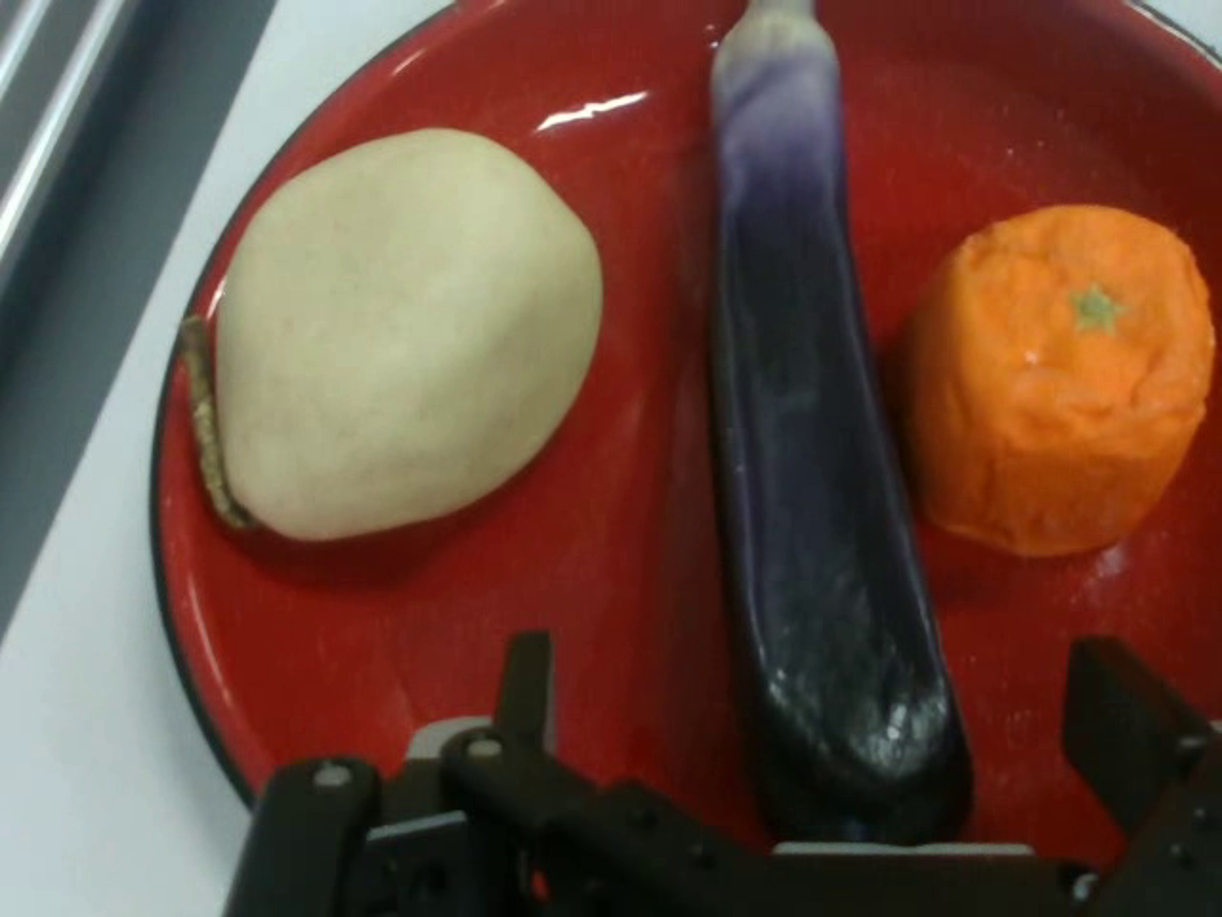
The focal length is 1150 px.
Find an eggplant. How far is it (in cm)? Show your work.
Position in the image: (820, 518)
Edge pixels: (713, 445), (883, 412)
Size in pixels = sqrt((883 - 713)^2 + (445 - 412)^2) = 173 px
Real size ≈ 3.3 cm
Distance from the camera = focal length * real size / size in pixels = 1150 * 3.3 / 173 = 21.9 cm
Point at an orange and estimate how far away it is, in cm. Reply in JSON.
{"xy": [1054, 379], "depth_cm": 19.7}
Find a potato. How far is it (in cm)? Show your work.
Position in the image: (392, 335)
Edge pixels: (185, 368), (602, 295)
Size in pixels = sqrt((602 - 185)^2 + (368 - 295)^2) = 423 px
Real size ≈ 8.5 cm
Distance from the camera = focal length * real size / size in pixels = 1150 * 8.5 / 423 = 23.1 cm
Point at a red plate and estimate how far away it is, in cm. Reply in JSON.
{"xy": [650, 518], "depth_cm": 25.7}
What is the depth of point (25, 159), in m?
0.329
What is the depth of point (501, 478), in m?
0.241
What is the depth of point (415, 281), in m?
0.214
